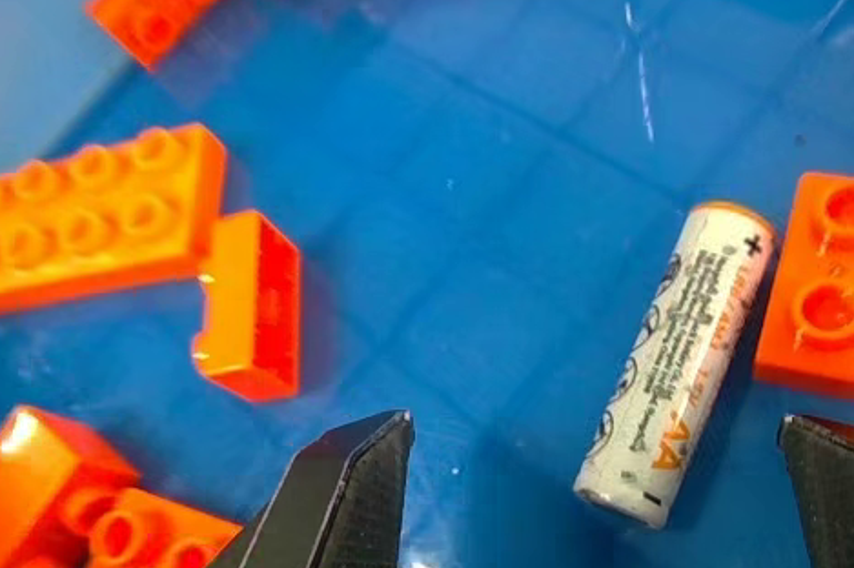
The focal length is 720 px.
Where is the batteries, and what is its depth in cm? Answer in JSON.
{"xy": [681, 363], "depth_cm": 10.8}
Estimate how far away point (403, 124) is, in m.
0.159
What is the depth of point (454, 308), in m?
0.138
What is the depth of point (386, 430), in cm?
9.3
